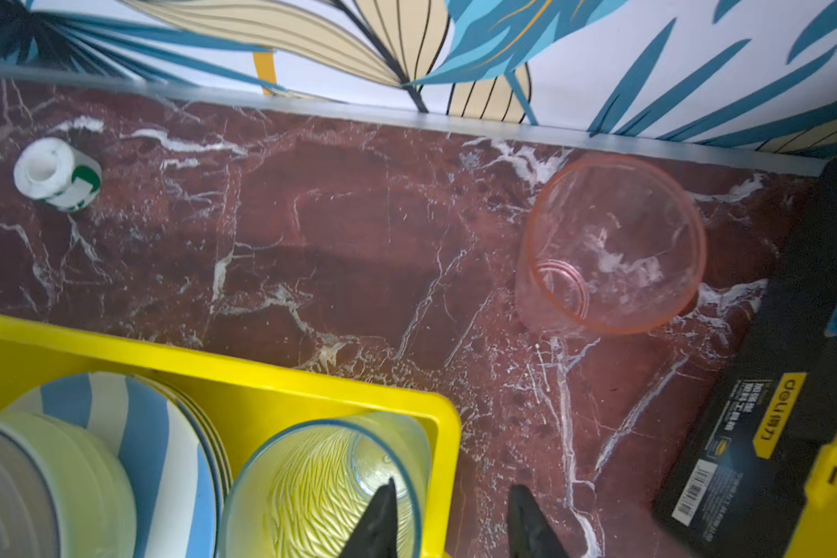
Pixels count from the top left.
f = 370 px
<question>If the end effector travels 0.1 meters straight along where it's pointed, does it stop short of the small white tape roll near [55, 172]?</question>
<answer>yes</answer>
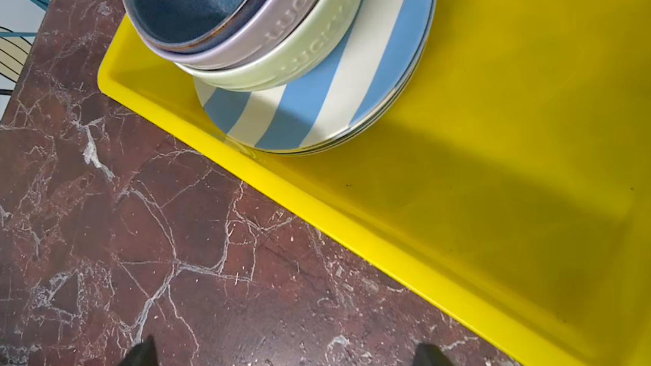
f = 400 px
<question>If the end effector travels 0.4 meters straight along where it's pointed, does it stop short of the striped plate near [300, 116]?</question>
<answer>no</answer>
